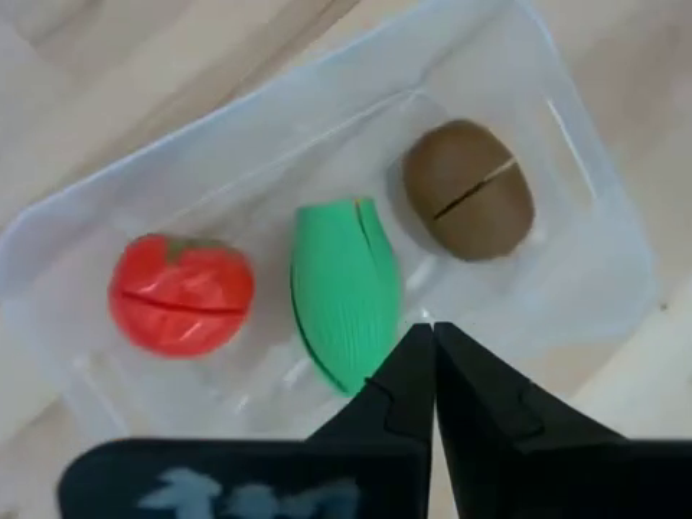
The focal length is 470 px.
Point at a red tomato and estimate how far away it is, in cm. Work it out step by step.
Location: (183, 283)
Edges: (108, 289), (250, 305)
Size in pixels = √((250 - 108)² + (305 - 289)²) = 143 px
Real size ≈ 5.1 cm
Depth = focal length · real size / size in pixels = 470 · 5.1 / 143 = 16.8 cm
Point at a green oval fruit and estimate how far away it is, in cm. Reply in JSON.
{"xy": [343, 261], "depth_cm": 18.3}
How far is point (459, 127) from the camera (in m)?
0.20
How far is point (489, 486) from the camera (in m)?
0.06
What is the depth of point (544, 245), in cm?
25.1
